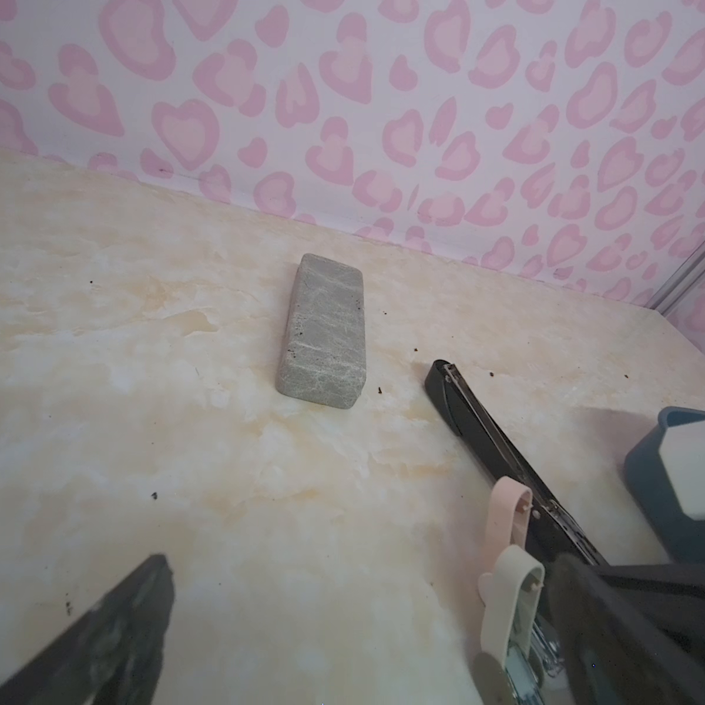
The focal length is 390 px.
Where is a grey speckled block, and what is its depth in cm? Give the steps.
Position in the image: (322, 368)
Edge pixels: (286, 323), (364, 338)
Size in pixels = sqrt((364 - 286)^2 + (338 - 323)^2) = 79 px
Real size ≈ 6.6 cm
Depth = focal length * real size / size in pixels = 390 * 6.6 / 79 = 32.6 cm
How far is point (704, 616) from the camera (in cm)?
16.5
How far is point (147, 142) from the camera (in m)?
0.47
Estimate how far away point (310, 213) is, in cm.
56.2
